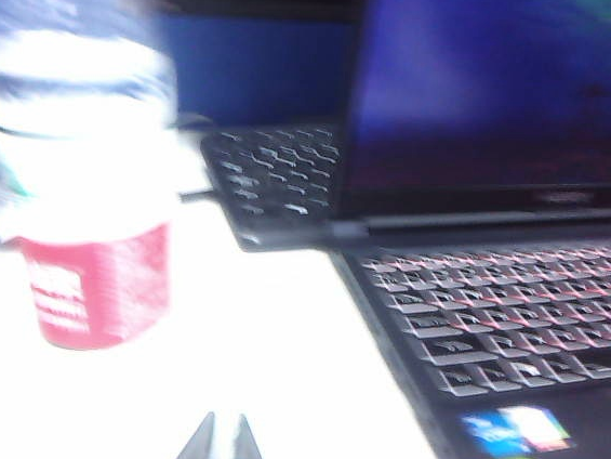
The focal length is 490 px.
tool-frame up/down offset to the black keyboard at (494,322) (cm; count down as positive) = 10.1
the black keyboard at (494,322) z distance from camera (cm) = 27.1
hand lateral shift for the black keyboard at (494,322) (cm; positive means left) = -12.9
